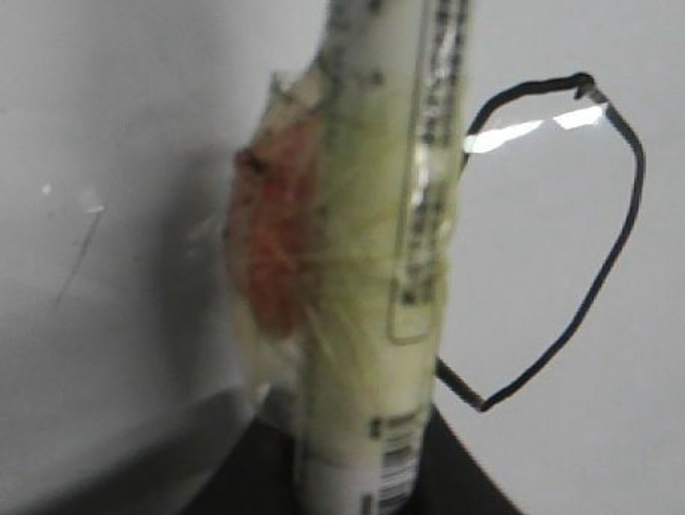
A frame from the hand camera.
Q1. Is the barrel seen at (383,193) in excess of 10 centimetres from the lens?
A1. no

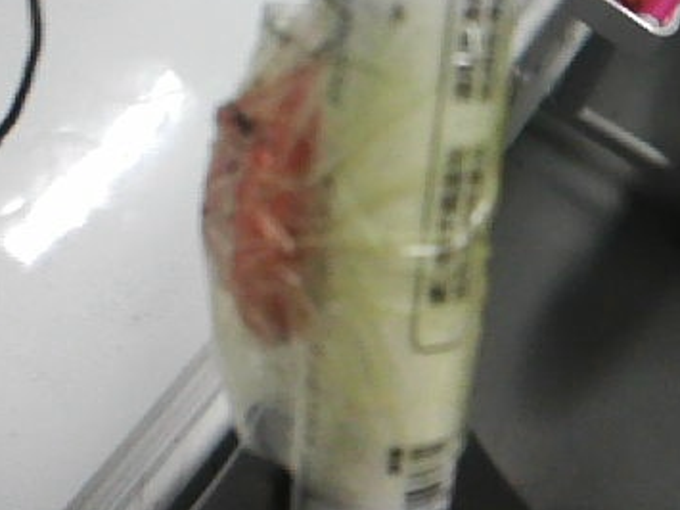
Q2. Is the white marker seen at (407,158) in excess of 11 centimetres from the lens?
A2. no

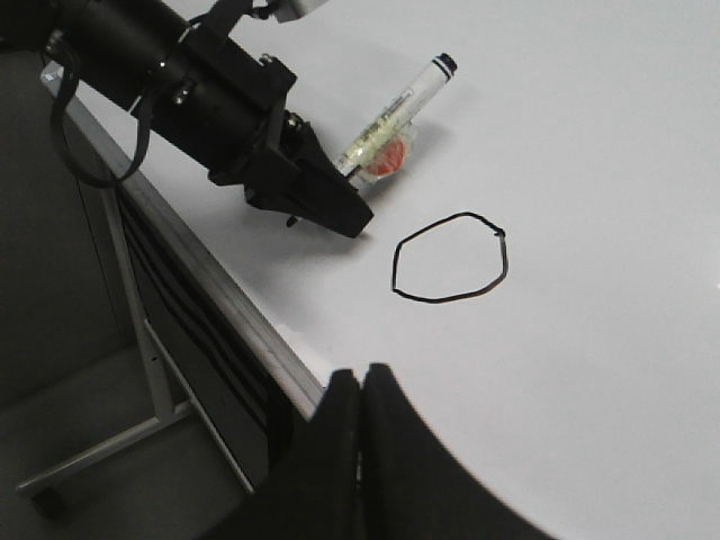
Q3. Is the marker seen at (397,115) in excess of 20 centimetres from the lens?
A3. yes

